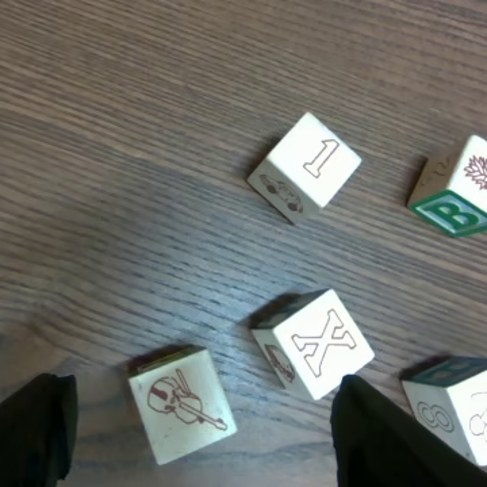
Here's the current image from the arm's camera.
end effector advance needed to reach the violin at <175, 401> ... 0.041 m
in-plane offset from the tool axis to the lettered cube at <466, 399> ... right 0.107 m, then down 0.055 m
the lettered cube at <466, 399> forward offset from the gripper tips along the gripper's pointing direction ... 0.053 m
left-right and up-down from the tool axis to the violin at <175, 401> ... left 0.004 m, then down 0.042 m
